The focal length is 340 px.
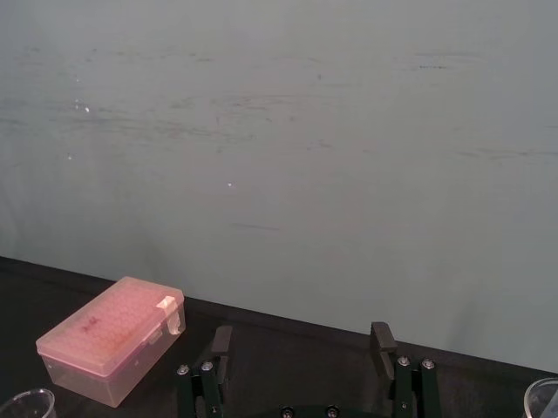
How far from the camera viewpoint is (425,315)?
2.238ft

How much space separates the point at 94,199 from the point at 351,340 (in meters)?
0.713

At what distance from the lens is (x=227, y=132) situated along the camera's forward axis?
0.653 meters

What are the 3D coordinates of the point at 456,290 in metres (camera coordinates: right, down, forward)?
(0.326, 0.142, 0.639)

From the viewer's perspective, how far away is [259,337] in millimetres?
392

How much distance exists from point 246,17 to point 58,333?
52.3 cm

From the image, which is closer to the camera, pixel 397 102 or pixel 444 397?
pixel 444 397

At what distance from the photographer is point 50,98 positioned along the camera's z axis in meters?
0.743

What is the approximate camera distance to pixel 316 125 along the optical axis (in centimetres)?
59.7

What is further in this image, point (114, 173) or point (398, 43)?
point (114, 173)

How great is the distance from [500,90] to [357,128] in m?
0.211

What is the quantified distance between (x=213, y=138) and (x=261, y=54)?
18.1 centimetres

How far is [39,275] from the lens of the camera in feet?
1.663

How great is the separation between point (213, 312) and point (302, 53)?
42.4cm

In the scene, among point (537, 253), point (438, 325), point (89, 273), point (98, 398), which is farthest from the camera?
point (89, 273)

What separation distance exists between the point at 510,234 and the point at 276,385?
0.473 m

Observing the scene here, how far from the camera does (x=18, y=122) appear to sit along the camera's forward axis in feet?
2.622

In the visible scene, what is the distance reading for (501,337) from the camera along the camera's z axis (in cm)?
64.9

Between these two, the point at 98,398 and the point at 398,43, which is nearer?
the point at 98,398

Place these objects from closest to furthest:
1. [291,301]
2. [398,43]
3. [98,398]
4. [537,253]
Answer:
[98,398], [398,43], [537,253], [291,301]

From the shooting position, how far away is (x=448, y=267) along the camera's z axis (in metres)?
0.626

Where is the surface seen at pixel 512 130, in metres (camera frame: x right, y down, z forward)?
(0.345, -0.127, 0.511)

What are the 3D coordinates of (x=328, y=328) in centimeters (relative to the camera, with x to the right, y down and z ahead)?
(5.4, 13.5, 40.5)
